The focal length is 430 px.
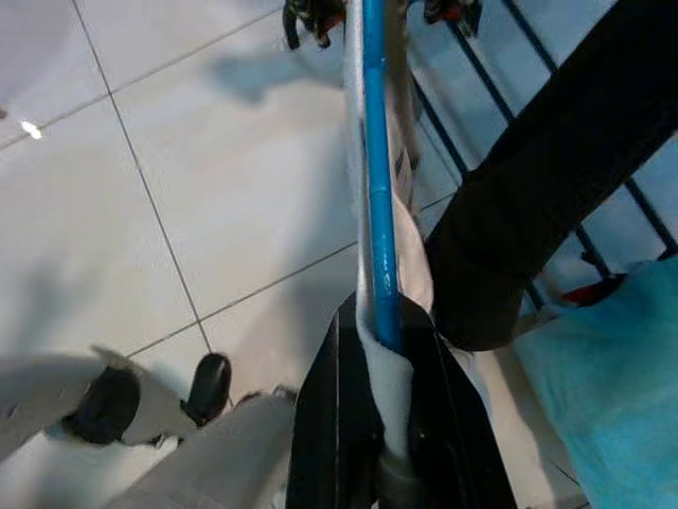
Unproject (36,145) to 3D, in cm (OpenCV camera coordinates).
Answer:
(-64.5, -22.0, 91.3)

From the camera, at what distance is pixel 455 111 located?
2.550ft

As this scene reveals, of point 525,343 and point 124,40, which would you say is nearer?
point 525,343

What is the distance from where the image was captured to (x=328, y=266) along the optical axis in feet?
2.518

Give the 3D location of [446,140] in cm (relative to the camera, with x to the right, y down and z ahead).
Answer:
(19.5, -19.4, 76.6)

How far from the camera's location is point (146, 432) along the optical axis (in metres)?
0.522

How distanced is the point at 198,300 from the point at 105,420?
0.365 m

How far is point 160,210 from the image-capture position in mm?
839

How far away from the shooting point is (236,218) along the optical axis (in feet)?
2.668

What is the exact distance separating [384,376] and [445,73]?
0.830 metres

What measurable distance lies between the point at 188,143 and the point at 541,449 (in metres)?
0.831

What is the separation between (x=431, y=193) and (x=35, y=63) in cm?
92.7

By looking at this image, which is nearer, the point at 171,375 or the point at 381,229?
the point at 381,229

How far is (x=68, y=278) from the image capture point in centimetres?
83.9

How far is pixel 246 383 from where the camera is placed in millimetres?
746

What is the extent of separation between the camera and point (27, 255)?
2.831 ft

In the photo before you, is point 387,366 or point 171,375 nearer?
point 387,366
